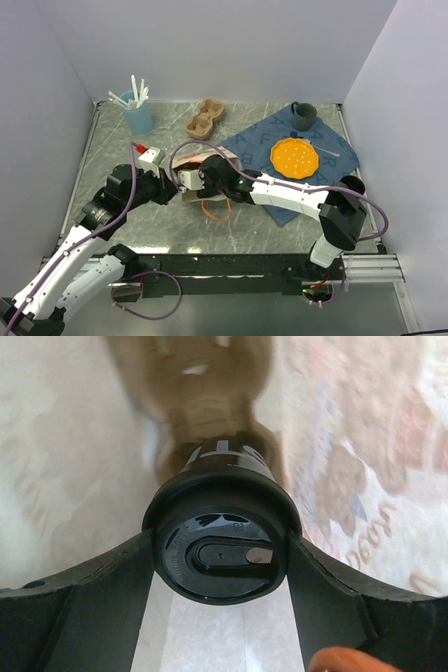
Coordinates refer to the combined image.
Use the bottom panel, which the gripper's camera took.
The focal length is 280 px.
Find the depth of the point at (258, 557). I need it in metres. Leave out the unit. 0.146
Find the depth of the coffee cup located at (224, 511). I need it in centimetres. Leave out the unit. 12.5
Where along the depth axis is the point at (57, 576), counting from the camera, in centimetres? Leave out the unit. 8.6
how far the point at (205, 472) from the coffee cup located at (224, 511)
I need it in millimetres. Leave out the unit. 22
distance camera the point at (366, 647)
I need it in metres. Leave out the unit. 0.062
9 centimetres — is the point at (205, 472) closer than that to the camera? No.
